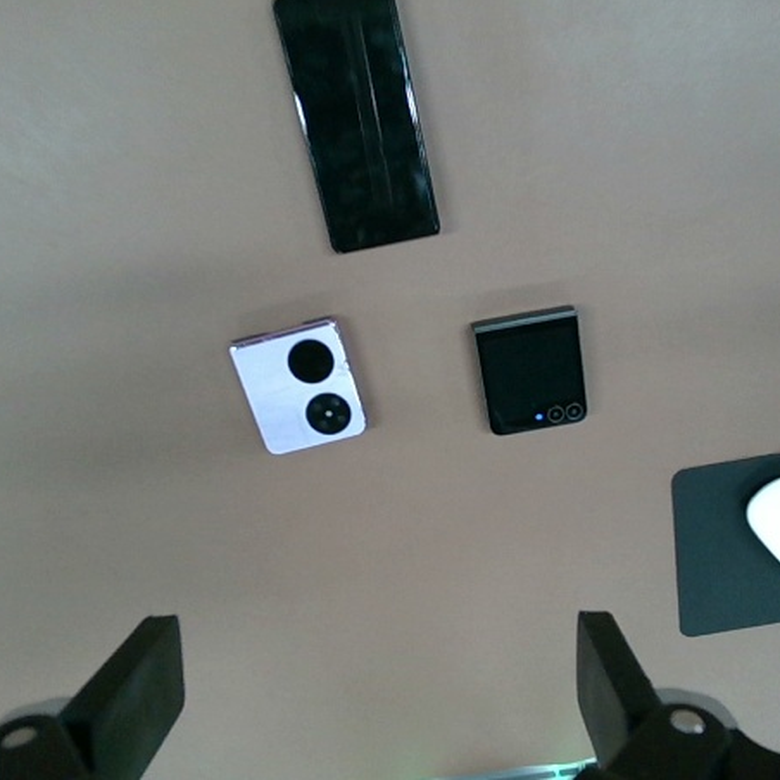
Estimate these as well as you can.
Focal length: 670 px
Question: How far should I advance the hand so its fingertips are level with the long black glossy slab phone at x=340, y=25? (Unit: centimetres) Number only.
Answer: 25

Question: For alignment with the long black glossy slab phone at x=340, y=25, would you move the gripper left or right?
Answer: left

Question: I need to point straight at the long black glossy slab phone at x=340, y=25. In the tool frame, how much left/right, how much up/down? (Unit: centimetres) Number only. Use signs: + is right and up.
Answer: -4, 25

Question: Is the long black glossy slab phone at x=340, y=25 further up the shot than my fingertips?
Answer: yes

